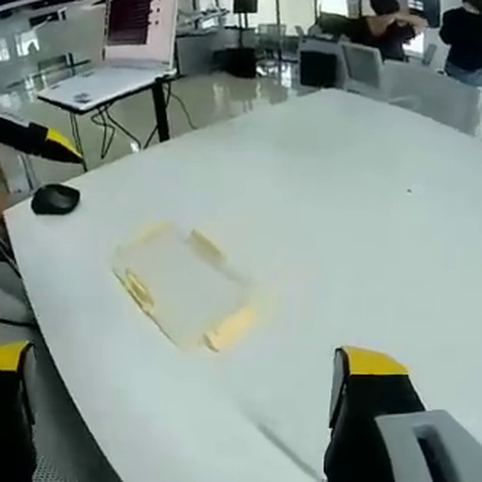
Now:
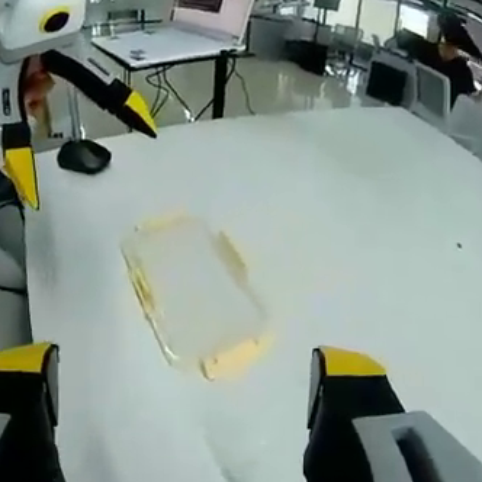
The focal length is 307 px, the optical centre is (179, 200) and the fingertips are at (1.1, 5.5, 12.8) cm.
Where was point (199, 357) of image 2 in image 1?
[202, 335]
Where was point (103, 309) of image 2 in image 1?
[108, 320]
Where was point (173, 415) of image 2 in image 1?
[194, 388]
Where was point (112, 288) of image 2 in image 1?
[111, 300]
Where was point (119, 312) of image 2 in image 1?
[123, 318]
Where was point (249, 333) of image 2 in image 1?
[239, 305]
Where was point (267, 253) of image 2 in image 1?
[238, 238]
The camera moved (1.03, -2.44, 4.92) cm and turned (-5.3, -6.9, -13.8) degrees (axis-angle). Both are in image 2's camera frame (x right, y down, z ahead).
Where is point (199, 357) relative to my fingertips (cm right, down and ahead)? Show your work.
Match in image 1: (202, 335)
Lens distortion: too large to triangulate
Depth by eye ~ 24.3 cm
Right of the camera ~ 1.8 cm
Down from the camera ~ 13.8 cm
From the fingertips = (right, down, depth) - fingertips = (1.8, 13.8, 24.3) - (1.1, 5.5, 12.8) = (0.7, 8.3, 11.5) cm
Between the fingers? no
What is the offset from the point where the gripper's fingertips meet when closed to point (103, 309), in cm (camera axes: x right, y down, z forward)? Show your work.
Match in image 1: (108, 320)
Lens distortion: large, but it mostly cancels out here
Corrected for the turn = (108, 320) rotated by (5.3, 6.9, 13.8) degrees = (126, 271)
Parallax in y = 271 - 309 = -38 px
Pixels from centre = 271 - 200 = 71 px
Depth = (focal length * move down - pixels from centre * move ahead) / parallax = (307 * (-2.44) - 71 * 4.92) / (-38) = (-749.08 - 349.32) / (-38) = -1098.4 / (-38) = 28.9 cm
Right of the camera ~ -7.6 cm
Down from the camera ~ 11.1 cm
From the fingertips = (right, down, depth) - fingertips = (-7.6, 11.1, 28.9) - (1.1, 5.5, 12.8) = (-8.7, 5.6, 16.1) cm
Between the fingers? no
